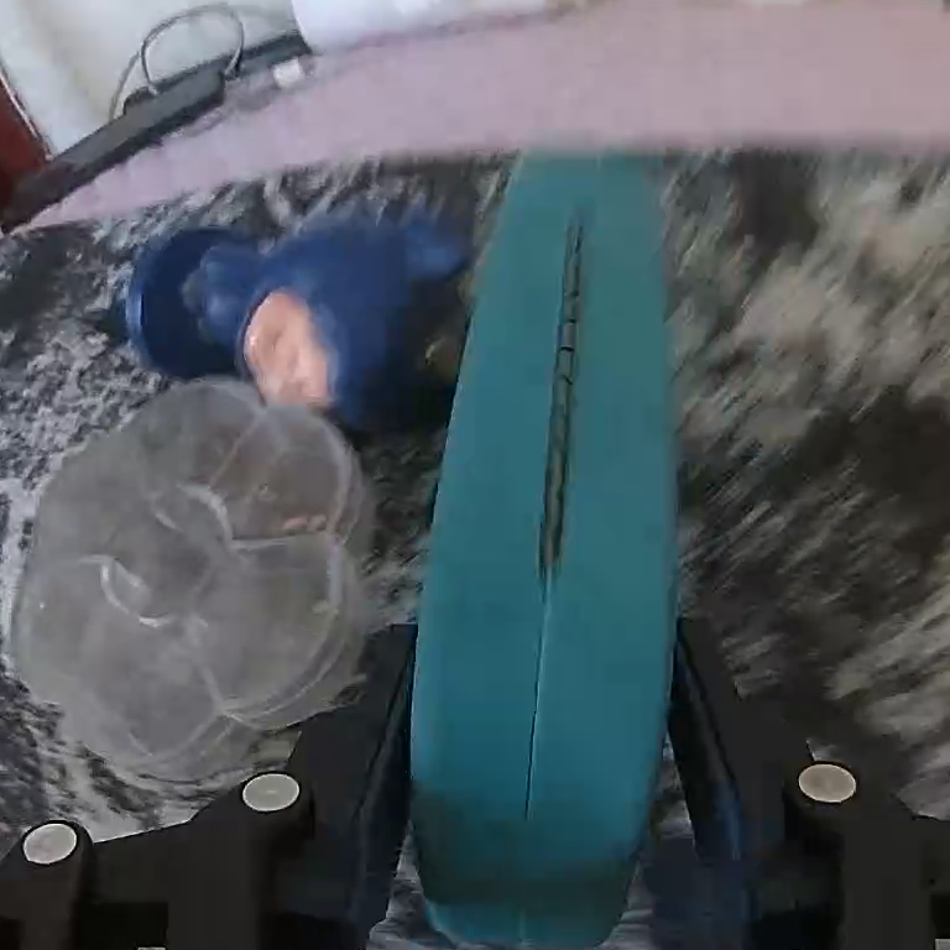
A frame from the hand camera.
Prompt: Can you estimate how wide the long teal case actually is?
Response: 3.2 cm

